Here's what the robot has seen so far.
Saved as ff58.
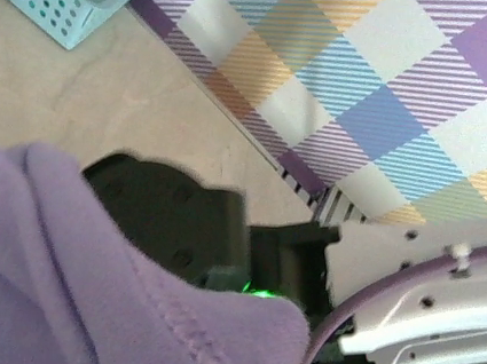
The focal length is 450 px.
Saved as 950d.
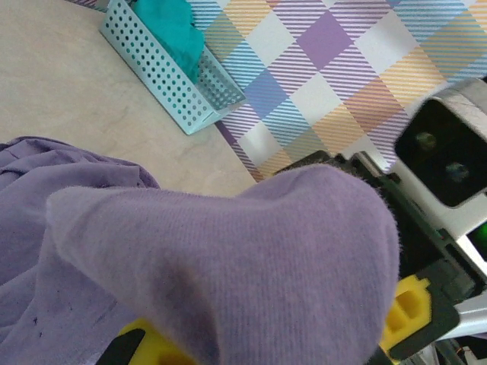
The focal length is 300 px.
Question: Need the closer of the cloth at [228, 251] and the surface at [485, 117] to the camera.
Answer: The cloth at [228, 251]

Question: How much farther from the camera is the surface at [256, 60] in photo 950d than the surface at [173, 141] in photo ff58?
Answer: 14.9 cm

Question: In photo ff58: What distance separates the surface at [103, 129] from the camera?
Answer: About 50.4 cm

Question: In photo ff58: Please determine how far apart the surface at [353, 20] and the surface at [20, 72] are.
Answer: About 40.5 cm

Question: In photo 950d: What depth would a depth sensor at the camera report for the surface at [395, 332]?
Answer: About 12.5 cm

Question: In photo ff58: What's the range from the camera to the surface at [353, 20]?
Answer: About 59.3 cm

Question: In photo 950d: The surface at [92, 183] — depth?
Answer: About 29.2 cm

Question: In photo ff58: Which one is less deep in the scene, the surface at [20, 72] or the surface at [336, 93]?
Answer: The surface at [20, 72]

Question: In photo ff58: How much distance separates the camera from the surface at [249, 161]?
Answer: About 63.9 cm

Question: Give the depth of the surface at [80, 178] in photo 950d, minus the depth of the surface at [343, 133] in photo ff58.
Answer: -40.9 cm

